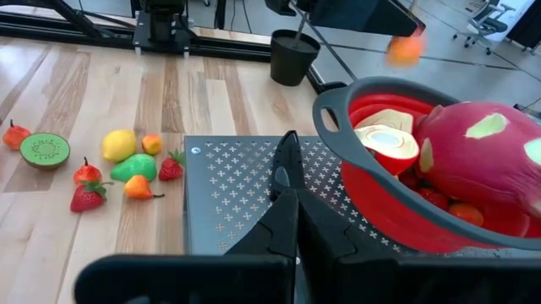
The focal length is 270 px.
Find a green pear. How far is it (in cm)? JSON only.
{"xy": [139, 164], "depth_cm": 38.6}
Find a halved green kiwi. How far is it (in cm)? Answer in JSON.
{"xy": [44, 147], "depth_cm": 35.5}
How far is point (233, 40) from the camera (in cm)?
75.5
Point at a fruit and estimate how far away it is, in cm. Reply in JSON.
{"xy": [119, 143], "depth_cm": 39.2}
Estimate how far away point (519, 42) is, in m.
4.329
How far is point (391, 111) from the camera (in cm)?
27.6
